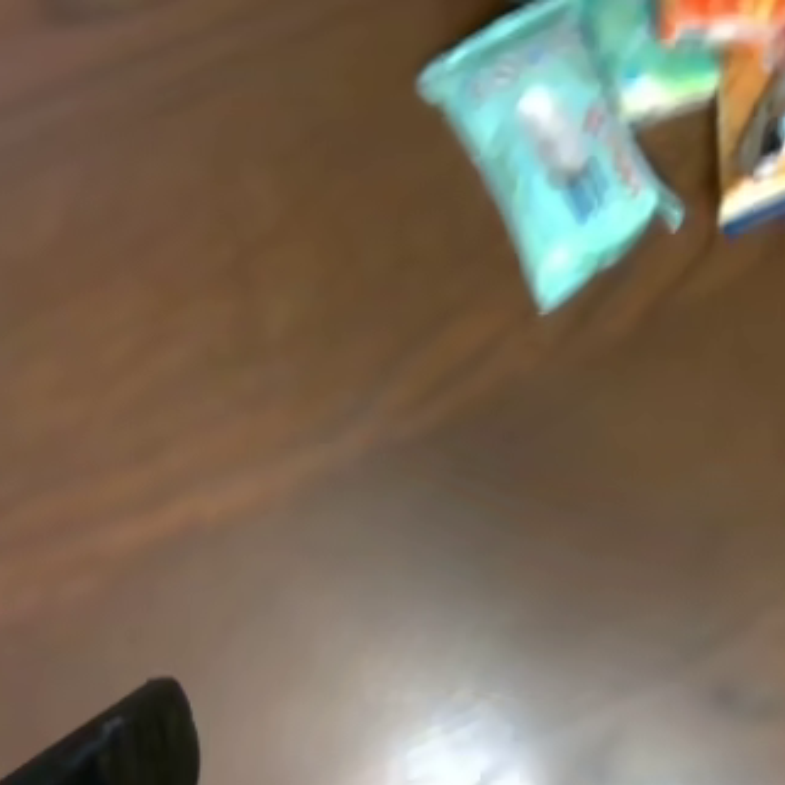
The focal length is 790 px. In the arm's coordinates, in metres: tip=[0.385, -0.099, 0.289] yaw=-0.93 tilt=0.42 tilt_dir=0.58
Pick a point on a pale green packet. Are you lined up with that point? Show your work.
Pale green packet: at (515, 88)
Going straight down, the gripper lands at: (498, 497)
Offset right in the picture ≈ 0.005 m
Offset up in the picture ≈ 0.187 m
Picture right, in the arm's axes = (cos(yaw), sin(yaw)) = (cos(-0.93), sin(-0.93)) = (0.598, -0.802)
Picture up, in the arm's axes = (-sin(yaw), cos(yaw)) = (0.802, 0.598)
Move = offset right * picture right + offset up * picture up = 0.005 * (0.598, -0.802) + 0.187 * (0.802, 0.598) = (0.153, 0.108) m
Goal = tip + move = (0.385, -0.099) + (0.153, 0.108) = (0.538, 0.009) m
Length of the move = sqrt(0.153^2 + 0.108^2) = 0.187 m
Lined up (within 0.02 m)? 0.187 >= 0.02, so no
